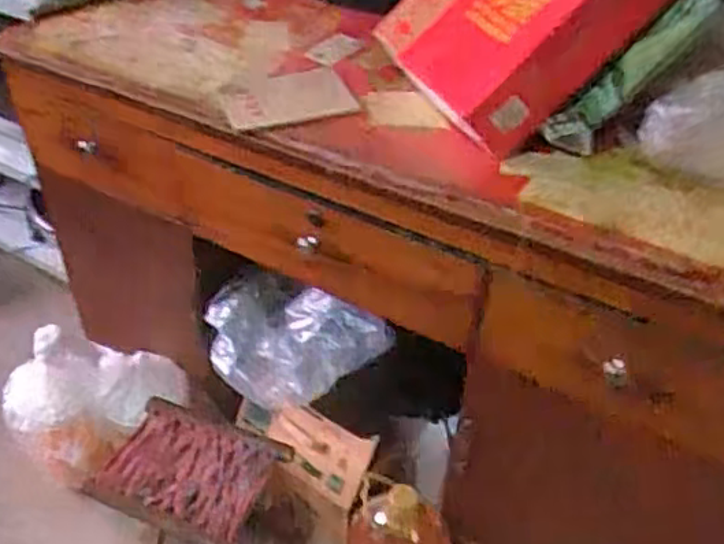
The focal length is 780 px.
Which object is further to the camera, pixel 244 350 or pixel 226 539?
pixel 244 350

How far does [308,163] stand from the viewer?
103.5 cm

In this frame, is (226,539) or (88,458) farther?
(88,458)

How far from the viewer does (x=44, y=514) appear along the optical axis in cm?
150.2

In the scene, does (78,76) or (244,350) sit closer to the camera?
(78,76)

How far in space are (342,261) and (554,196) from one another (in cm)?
30.5

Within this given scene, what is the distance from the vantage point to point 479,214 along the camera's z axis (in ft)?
2.997

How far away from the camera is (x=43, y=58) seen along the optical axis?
125.0 centimetres

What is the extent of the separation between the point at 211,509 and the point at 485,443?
0.447 m

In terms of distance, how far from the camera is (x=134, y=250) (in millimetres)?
1451

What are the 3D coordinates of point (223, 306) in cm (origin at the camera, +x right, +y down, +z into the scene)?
(-24.1, 6.1, 132.1)

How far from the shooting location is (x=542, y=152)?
101.2 cm

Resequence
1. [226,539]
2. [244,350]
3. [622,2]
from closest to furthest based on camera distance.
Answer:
1. [622,2]
2. [226,539]
3. [244,350]

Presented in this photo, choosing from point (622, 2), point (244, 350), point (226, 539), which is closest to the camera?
point (622, 2)

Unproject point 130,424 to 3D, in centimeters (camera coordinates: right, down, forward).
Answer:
(-42.7, 28.0, 137.7)

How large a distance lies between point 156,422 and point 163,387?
7.3 cm

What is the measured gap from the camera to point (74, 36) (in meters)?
1.258

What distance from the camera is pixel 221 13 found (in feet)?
4.336

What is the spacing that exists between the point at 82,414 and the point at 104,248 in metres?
0.327

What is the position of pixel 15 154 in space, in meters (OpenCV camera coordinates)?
(-0.821, -0.276, 1.794)

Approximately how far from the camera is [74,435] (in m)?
1.416

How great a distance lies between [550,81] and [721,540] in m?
0.627

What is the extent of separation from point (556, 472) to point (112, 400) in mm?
793
